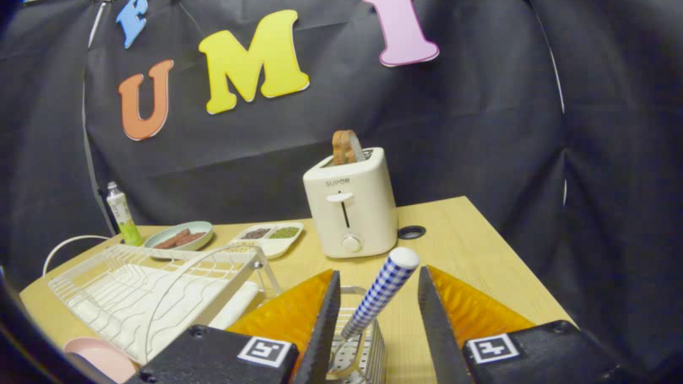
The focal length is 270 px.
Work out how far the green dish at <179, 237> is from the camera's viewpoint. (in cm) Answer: 64.1
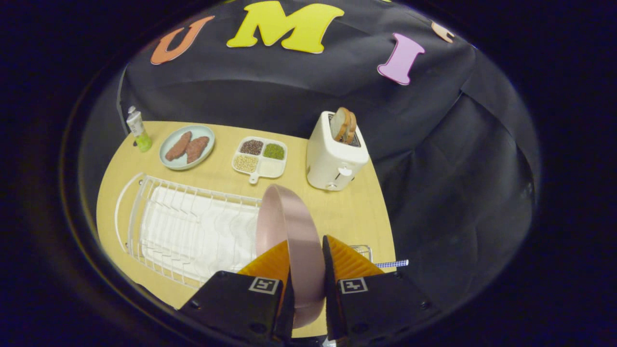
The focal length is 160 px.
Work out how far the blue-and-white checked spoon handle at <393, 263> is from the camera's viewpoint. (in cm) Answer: 22.9
